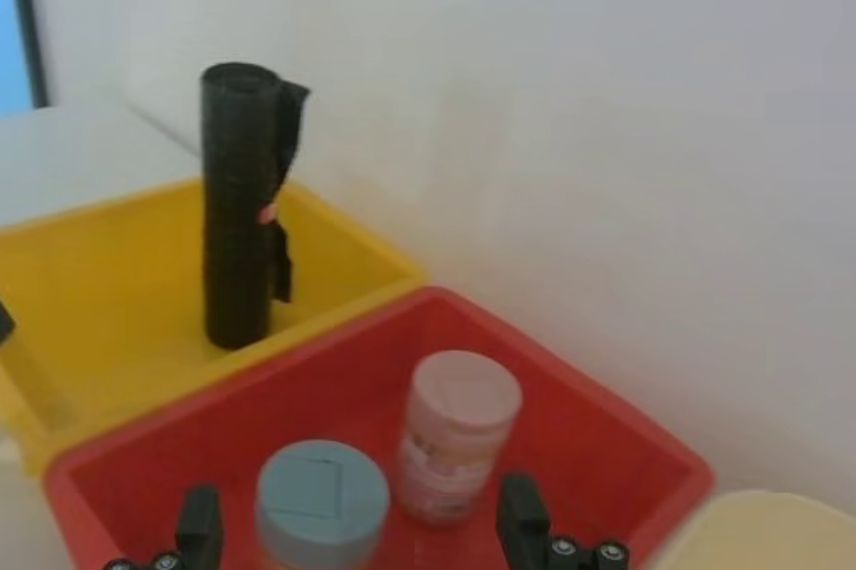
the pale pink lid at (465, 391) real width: 2 inches
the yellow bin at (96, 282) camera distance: 17 inches
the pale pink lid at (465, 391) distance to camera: 12 inches
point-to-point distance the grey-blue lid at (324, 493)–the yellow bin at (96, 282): 10 inches
